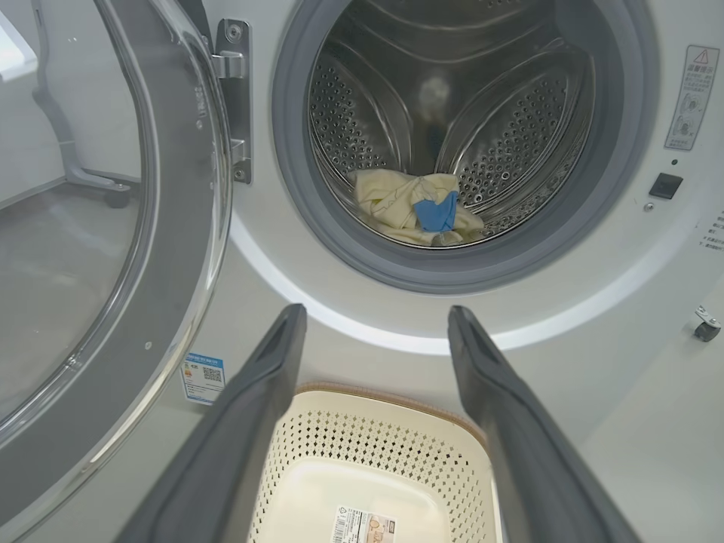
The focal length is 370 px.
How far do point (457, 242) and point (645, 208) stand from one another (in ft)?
0.768

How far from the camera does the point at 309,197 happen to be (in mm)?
374

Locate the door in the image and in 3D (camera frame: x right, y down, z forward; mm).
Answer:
[121,227], at (-153, -28, 238)

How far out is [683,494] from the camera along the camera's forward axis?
0.564 metres

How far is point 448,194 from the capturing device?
1.614ft

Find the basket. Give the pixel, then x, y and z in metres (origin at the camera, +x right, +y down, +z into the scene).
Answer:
(377,446), at (0.022, 0.245, 0.523)

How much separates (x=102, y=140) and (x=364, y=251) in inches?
9.94

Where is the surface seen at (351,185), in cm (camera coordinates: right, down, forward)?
(-1.5, -12.0, 51.7)

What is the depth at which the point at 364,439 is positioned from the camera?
1.710ft

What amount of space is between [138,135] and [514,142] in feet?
1.770

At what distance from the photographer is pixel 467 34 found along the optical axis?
53.3cm

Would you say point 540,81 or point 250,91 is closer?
point 250,91

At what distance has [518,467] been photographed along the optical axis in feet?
0.203

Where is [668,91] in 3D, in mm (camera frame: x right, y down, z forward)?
(243, -143, 272)

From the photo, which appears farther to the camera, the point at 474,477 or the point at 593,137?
the point at 474,477

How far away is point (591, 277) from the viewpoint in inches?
14.66

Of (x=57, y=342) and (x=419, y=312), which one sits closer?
(x=57, y=342)

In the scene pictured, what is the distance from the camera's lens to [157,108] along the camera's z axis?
230 mm

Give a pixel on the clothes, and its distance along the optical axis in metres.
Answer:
[415,210], 0.487 metres

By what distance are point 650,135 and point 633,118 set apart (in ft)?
0.083
